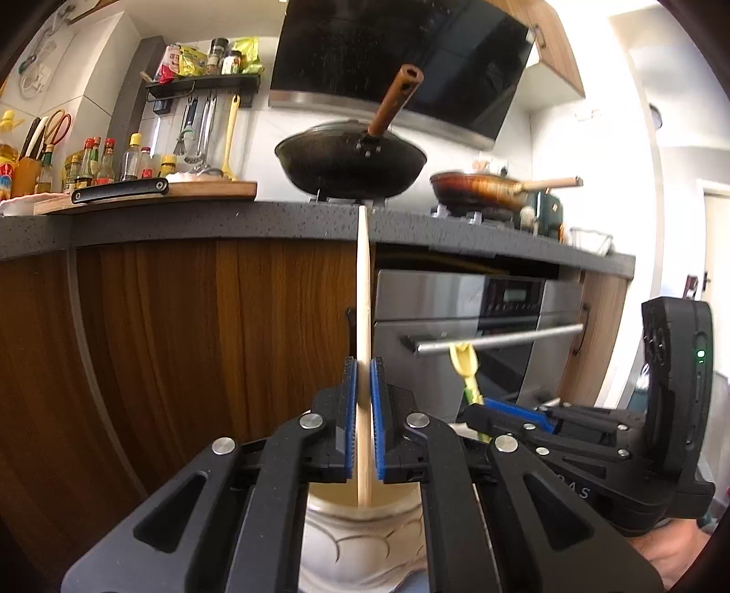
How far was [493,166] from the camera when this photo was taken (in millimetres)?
1038

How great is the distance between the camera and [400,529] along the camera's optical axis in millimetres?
96

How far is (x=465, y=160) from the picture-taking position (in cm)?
100.3

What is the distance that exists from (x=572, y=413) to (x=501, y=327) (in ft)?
1.250

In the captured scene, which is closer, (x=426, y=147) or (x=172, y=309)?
(x=172, y=309)

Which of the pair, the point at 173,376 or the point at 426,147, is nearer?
the point at 173,376

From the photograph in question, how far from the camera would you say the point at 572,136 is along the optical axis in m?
0.835

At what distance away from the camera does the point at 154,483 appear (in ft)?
1.147

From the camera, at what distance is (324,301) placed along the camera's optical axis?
1.241ft

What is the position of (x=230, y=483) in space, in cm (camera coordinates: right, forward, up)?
(-3.4, 5.5, -4.8)

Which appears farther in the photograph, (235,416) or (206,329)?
(235,416)

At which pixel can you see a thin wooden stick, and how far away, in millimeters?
(364, 292), 137 millimeters

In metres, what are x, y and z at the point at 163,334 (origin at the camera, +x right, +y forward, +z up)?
(-0.275, 0.317, -0.049)

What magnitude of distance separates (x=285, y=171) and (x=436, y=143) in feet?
2.230

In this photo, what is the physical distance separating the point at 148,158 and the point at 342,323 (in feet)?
2.676

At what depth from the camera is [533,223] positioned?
0.915m

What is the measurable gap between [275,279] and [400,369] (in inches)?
9.45

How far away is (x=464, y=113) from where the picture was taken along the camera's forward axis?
84.0 cm
